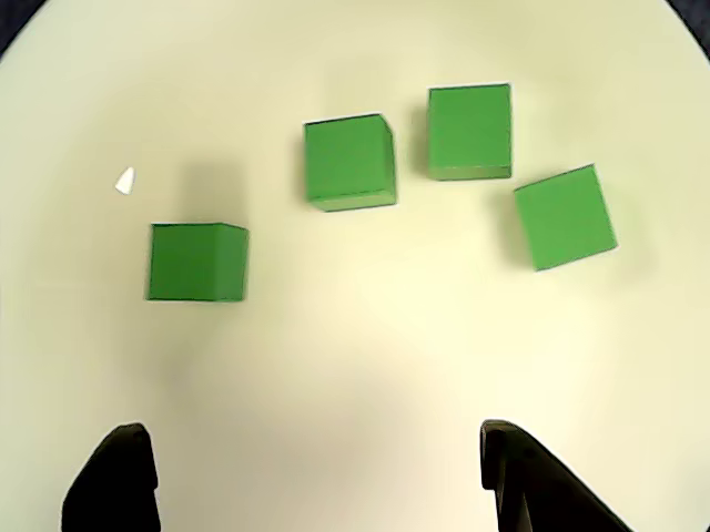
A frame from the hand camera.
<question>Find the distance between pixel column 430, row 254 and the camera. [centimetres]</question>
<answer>17.9</answer>
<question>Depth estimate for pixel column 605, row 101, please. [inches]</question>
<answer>6.8</answer>
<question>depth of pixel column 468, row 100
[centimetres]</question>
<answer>16.2</answer>
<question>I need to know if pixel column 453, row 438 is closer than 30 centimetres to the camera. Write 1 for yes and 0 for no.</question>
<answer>1</answer>
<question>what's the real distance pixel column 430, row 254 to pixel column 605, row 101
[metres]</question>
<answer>0.072</answer>
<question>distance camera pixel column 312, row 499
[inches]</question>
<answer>7.2</answer>
